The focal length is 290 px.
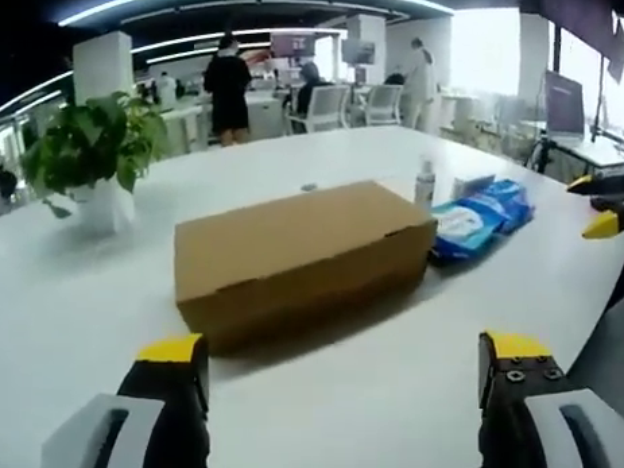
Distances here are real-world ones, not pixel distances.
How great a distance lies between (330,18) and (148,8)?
4112 mm

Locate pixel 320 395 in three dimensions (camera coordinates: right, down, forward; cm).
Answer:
(0.4, 15.1, 23.6)

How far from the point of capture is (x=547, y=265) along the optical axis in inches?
13.27

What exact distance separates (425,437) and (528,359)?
17.0 centimetres

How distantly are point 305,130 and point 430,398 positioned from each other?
277.3cm

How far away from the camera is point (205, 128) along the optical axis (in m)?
3.01

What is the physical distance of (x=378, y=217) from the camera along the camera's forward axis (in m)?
0.33

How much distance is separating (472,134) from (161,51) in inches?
260.50

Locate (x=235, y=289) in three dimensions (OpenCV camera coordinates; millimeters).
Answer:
(-68, 49, 243)

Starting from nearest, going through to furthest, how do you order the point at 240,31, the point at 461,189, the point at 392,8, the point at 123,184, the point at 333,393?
the point at 333,393
the point at 123,184
the point at 461,189
the point at 392,8
the point at 240,31

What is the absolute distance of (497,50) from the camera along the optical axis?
3401mm

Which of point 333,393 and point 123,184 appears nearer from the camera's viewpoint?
point 333,393

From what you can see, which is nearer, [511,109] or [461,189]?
[461,189]

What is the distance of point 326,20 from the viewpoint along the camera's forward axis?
209.98 inches

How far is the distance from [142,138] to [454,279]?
655mm

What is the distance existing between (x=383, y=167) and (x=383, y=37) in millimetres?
6318

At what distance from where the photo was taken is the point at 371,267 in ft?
0.99

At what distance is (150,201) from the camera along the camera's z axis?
2.158 feet

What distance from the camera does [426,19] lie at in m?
4.38

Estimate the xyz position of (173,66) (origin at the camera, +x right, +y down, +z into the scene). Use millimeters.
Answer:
(-3247, -3610, 5028)

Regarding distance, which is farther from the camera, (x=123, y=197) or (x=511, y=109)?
(x=511, y=109)

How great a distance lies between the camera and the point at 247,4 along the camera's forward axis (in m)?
3.93

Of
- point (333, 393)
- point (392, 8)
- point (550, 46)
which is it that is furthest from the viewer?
point (392, 8)
